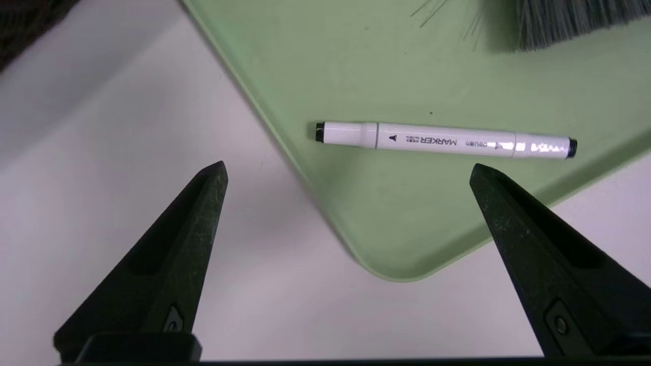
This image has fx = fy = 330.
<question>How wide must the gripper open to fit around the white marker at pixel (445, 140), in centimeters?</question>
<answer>about 1.5 cm</answer>
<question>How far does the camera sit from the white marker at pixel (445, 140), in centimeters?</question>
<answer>about 19.0 cm</answer>
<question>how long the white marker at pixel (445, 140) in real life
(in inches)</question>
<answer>about 6.0 in</answer>
